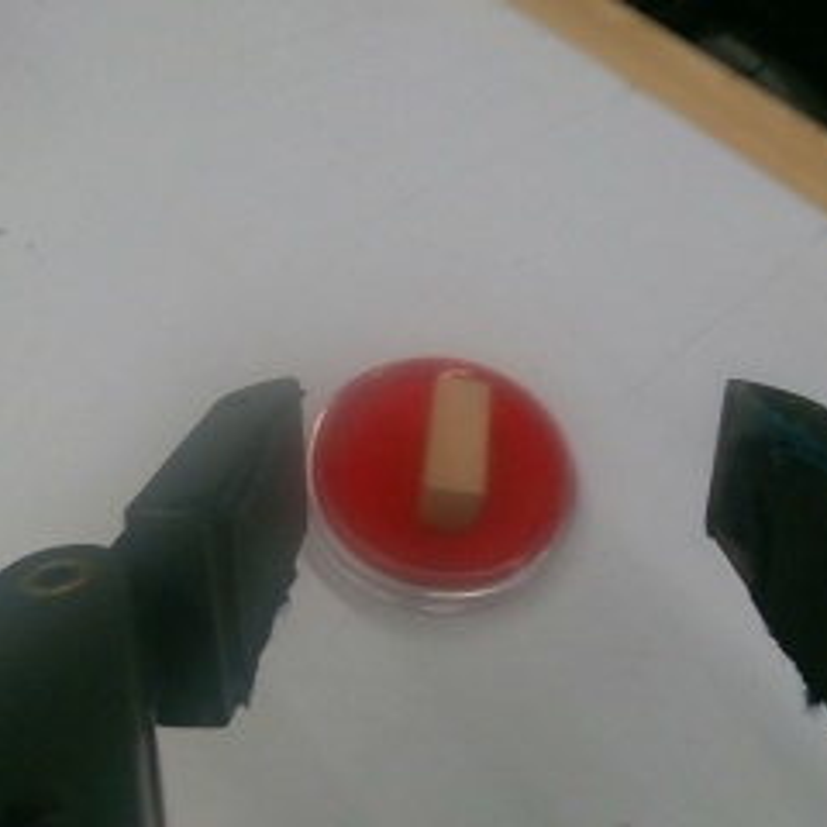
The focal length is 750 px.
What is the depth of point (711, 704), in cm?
20.4
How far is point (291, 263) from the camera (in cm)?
27.4
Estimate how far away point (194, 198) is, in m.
0.286
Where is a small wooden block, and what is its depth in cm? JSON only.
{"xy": [456, 453], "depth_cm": 19.3}
